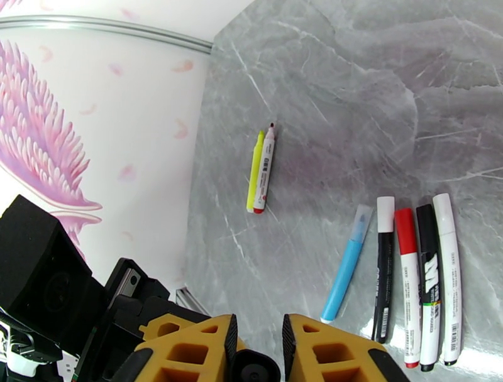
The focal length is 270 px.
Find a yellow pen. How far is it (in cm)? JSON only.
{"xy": [254, 173], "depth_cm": 39.5}
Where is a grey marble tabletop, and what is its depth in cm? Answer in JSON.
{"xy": [327, 75], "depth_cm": 29.8}
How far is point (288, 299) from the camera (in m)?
0.325
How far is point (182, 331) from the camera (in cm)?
7.2
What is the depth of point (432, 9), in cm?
16.6
